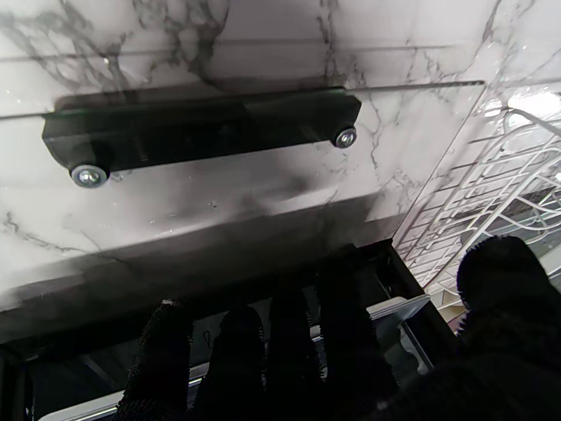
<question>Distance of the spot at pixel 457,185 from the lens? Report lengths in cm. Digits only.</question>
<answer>28.6</answer>
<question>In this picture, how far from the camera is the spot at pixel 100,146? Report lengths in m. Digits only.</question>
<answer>0.111</answer>
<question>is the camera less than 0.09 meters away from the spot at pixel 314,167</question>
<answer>No.</answer>
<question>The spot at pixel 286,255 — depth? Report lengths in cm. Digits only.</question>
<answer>26.5</answer>
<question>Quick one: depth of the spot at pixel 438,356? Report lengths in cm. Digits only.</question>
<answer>21.0</answer>
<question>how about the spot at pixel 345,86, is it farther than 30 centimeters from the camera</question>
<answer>No.</answer>
